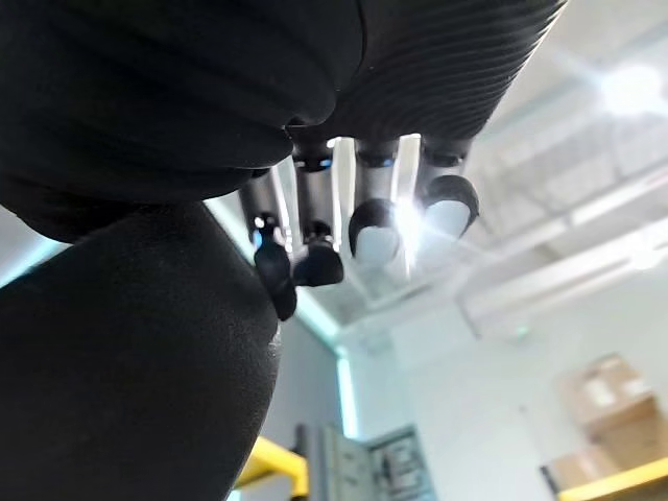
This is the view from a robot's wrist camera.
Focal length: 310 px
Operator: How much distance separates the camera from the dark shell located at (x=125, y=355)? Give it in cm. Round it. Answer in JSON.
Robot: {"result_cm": 5}
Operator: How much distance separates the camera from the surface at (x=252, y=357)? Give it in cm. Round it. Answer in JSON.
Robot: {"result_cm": 9}
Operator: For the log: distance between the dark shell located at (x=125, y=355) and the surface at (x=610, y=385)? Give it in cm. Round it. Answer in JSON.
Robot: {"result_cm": 151}
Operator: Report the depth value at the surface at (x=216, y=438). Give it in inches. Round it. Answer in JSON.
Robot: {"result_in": 3}
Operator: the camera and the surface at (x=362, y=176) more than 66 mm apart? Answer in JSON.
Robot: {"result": true}
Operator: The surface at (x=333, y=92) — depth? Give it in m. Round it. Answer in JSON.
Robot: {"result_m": 0.06}
